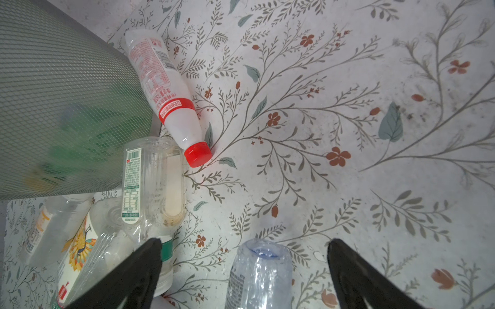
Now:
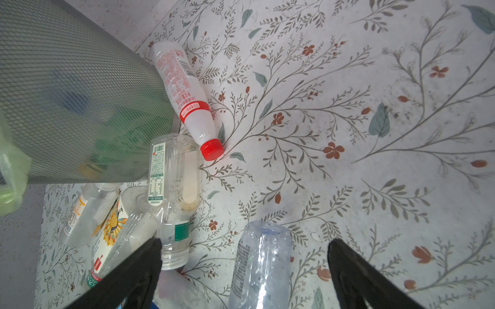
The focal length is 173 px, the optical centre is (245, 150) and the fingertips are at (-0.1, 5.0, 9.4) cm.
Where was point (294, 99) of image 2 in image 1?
[291, 96]
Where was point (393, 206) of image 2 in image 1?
[408, 222]
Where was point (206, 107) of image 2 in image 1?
[190, 105]
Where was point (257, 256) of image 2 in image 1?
[254, 279]
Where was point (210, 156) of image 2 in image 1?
[196, 162]
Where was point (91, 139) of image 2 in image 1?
[45, 147]
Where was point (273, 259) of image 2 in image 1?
[271, 284]
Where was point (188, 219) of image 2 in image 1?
[171, 234]
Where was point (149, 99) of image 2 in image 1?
[122, 96]
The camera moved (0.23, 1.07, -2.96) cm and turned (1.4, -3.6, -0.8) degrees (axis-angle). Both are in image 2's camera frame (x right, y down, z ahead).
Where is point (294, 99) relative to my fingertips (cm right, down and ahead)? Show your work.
Match in image 1: (291, 96)
Lens distortion: small
Corrected for the turn = (291, 96) rotated by (-1.4, 3.6, 0.8) degrees = (303, 100)
Shift in x = 303 - 294 = 9 px, too small to triangulate
Depth by eye ≈ 21.9 cm
Right of the camera ≈ 6.1 cm
Down from the camera ≈ -6.1 cm
Offset = (right, down, depth) - fingertips = (6.1, -6.1, 21.9) - (-0.1, 5.0, 9.4) = (6.2, -11.1, 12.5) cm
Would the fingertips close on that exact spot? no
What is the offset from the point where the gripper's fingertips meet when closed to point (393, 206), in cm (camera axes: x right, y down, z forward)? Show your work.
Match in image 1: (408, 222)
Lens distortion: small
Corrected for the turn = (408, 222) rotated by (-1.4, 3.6, 0.8) degrees = (431, 234)
Shift in x = 431 - 393 = 38 px
Pixels from centre = 431 - 245 = 186 px
Depth = (focal length * move right - pixels from centre * move ahead) / shift = (173 * 0.23 - 186 * (-2.96)) / 38 = (39.79 - (-550.56)) / 38 = 590.35 / 38 = 15.5 cm
Right of the camera ≈ 13.2 cm
Down from the camera ≈ 4.8 cm
Offset = (right, down, depth) - fingertips = (13.2, 4.8, 15.5) - (-0.1, 5.0, 9.4) = (13.3, -0.2, 6.1) cm
Would the fingertips close on that exact spot? no
